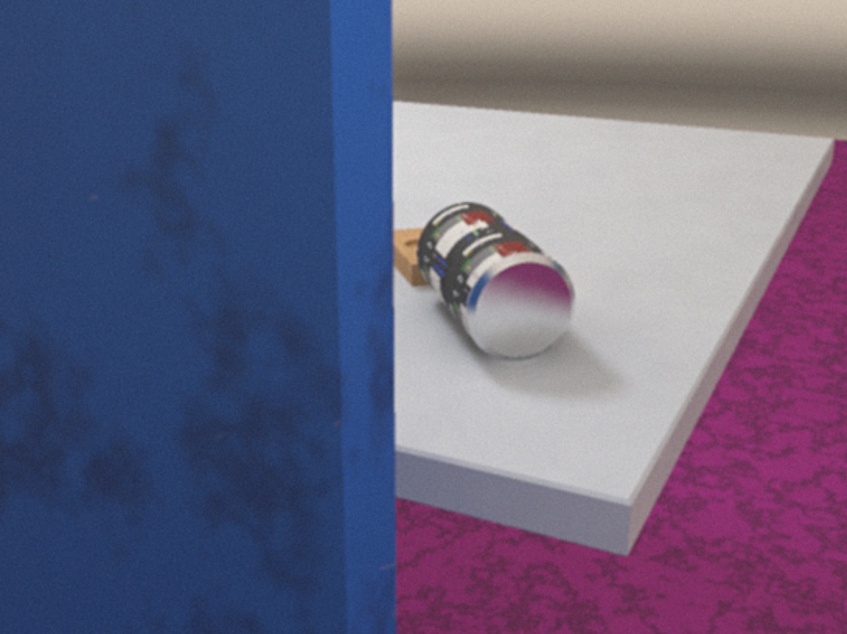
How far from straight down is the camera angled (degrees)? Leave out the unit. 69
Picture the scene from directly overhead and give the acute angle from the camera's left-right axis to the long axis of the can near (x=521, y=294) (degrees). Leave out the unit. 75
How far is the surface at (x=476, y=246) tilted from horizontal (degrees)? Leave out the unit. 31
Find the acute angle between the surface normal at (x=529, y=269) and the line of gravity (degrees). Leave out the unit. 88
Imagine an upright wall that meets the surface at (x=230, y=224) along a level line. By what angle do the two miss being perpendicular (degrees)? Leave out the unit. 90
